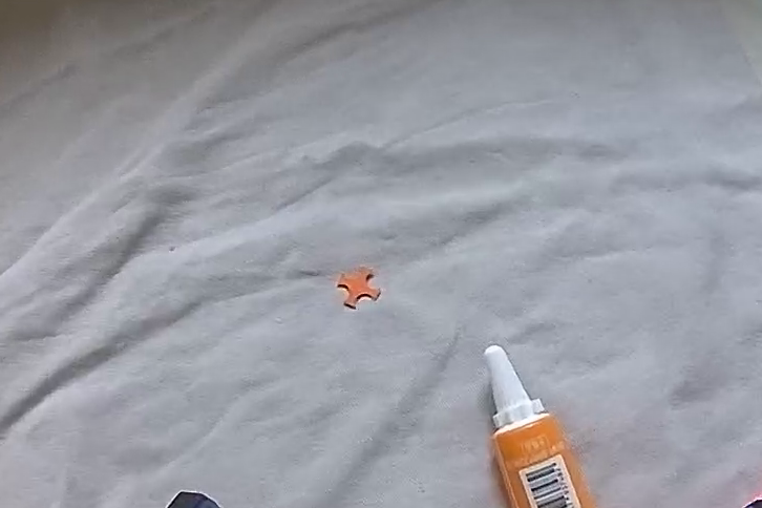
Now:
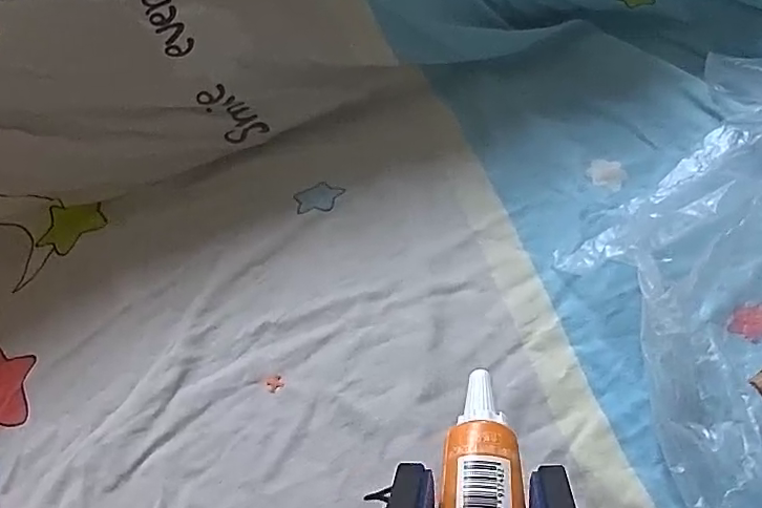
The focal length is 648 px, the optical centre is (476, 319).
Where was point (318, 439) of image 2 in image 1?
[448, 443]
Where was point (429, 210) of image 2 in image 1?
[692, 31]
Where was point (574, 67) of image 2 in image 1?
out of view
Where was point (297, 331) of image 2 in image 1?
[425, 180]
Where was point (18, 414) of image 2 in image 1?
out of view
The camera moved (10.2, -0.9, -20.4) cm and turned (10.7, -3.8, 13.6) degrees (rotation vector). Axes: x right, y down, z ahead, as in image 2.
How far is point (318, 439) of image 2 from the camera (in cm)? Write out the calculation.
Match in image 1: (448, 443)
Lens distortion: small
Corrected for the turn = (448, 443) rotated by (-10.7, 3.8, -13.6) degrees = (537, 572)
Disparity in x = 537 - 318 = 219 px
Pixels from centre = 537 - 476 = 61 px
Depth = (focal length * move right - pixels from centre * move ahead) / disparity = (648 * 10.2 - 61 * (-20.4)) / 219 = (6609.6 - (-1244.4)) / 219 = 7854 / 219 = 35.9 cm
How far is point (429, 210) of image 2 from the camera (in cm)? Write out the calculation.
Match in image 1: (692, 31)
Lens distortion: too large to triangulate
Depth by eye ≈ 42.7 cm
